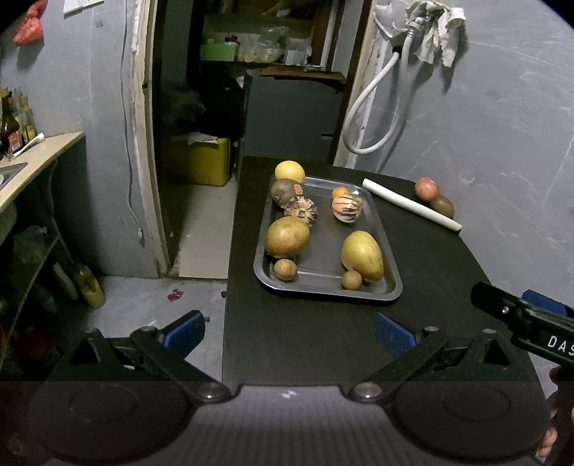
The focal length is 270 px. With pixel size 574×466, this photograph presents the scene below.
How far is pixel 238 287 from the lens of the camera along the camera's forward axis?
32.4 cm

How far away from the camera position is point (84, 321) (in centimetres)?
92.6

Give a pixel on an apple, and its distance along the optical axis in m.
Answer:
[427,188], 0.565 m

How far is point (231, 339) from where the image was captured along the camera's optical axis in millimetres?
270

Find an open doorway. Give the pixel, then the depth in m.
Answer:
(251, 90), 1.013 m

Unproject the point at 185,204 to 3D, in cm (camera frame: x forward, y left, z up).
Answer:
(162.7, 68.1, 28.2)

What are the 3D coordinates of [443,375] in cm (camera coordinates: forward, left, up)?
(6.2, -4.5, -3.7)

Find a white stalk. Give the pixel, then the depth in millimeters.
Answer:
[409, 208], 533 millimeters

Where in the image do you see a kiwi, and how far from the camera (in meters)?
(442, 206), 0.522 meters

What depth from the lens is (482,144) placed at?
0.427 meters

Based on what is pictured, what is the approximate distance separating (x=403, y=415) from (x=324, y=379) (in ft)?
0.751

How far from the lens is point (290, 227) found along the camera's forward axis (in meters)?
0.344

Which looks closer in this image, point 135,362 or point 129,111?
point 135,362

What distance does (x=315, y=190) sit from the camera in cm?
53.0

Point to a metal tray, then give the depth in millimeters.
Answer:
[389,287], 357 millimeters

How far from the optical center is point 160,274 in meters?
1.196

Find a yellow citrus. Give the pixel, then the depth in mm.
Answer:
(290, 171), 478 mm

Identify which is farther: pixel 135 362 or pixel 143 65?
pixel 143 65

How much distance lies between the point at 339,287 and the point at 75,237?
122.5 cm

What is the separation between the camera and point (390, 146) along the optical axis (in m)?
0.826

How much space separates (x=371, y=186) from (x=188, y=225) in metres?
1.214

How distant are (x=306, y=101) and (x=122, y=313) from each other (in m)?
1.287

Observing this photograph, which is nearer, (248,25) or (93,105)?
(93,105)
